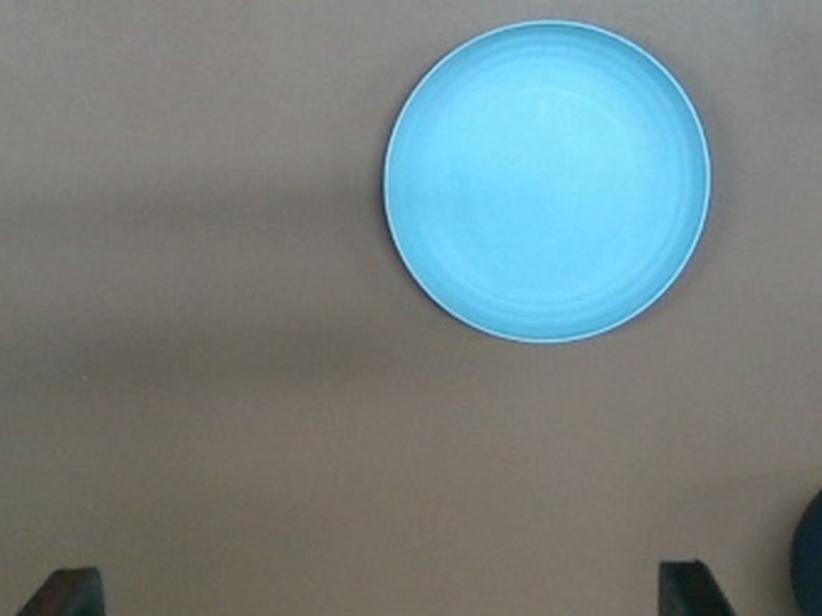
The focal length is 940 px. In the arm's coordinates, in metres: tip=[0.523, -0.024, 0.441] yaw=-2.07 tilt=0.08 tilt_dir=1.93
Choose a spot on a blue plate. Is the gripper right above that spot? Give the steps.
Blue plate: pixel (546, 183)
Going straight down, the gripper lands at: (459, 207)
Error right in the image ≈ 0.055 m
Error up in the image ≈ 0.015 m
Image right, in the arm's axes = (cos(yaw), sin(yaw)) = (cos(-2.07), sin(-2.07)) = (-0.479, -0.878)
Image up, in the arm's axes = (-sin(yaw), cos(yaw)) = (0.878, -0.479)
Move = error right × image right + error up × image up = 0.055 × (-0.479, -0.878) + 0.015 × (0.878, -0.479) = (-0.013, -0.055) m
Target = tip + move = (0.523, -0.024) + (-0.013, -0.055) = (0.510, -0.079) m
Distance to move = √((-0.013)² + (-0.055)²) = 0.057 m
Lined up (within 0.02 m)? 0.057 ≥ 0.02, so no
